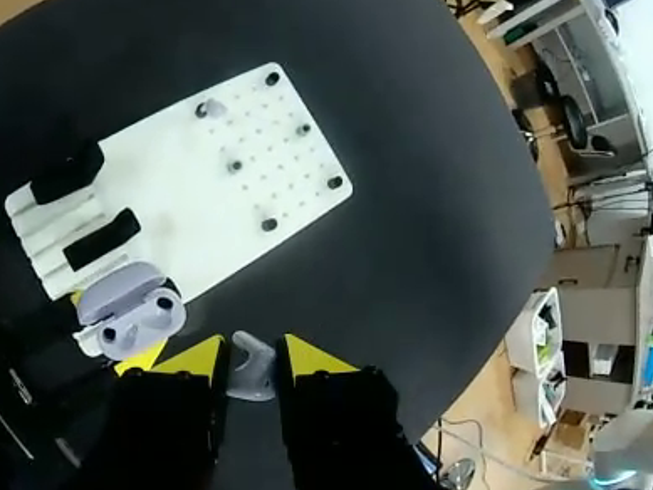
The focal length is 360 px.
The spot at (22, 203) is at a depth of 21.1 centimetres.
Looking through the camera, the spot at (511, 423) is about 169.4 centimetres away.
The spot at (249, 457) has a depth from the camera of 30.6 centimetres.
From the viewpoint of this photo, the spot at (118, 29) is 25.4 centimetres away.
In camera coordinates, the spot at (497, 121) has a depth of 50.5 centimetres.
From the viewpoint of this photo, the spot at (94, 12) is 24.0 centimetres away.
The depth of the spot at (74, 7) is 22.9 centimetres.
